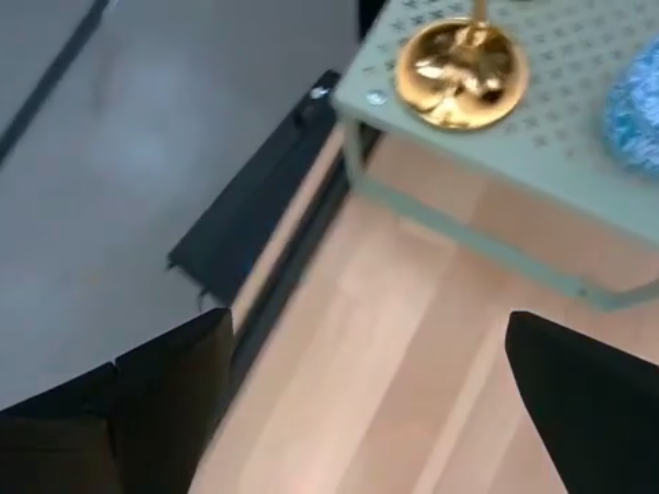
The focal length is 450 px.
[request] Estimate the extra distance from the camera to the spot at <391, 202> compared with the spot at <442, 32>.
[reply] 13.2 centimeters.
